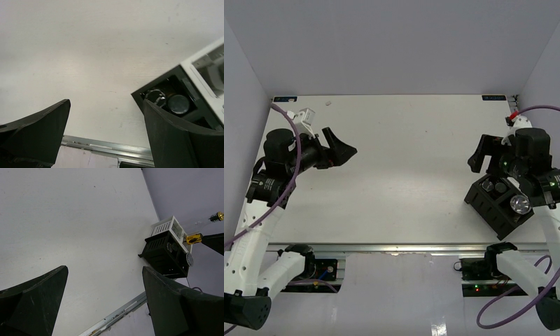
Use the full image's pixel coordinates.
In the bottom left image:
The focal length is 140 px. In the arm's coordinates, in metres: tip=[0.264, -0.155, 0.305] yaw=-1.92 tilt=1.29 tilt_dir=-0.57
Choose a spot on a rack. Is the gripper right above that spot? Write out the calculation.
Rack: at (162, 252)
Where the gripper would land: (43, 286)
Error right in the picture ≈ 0.391 m
Error up in the picture ≈ 0.147 m
Picture right, in the arm's axes = (cos(yaw), sin(yaw)) = (cos(-1.92), sin(-1.92)) = (-0.342, -0.940)
Picture up, in the arm's axes = (-sin(yaw), cos(yaw)) = (0.940, -0.342)
Move = error right · picture right + error up · picture up = 0.391 · (-0.342, -0.940) + 0.147 · (0.940, -0.342) = (0.004, -0.418) m
Target = tip + move = (0.264, -0.155) + (0.004, -0.418) = (0.268, -0.573) m
Distance to move = √(0.004² + (-0.418)²) = 0.418 m
Lined up (within 0.02 m)? 0.418 ≥ 0.02, so no
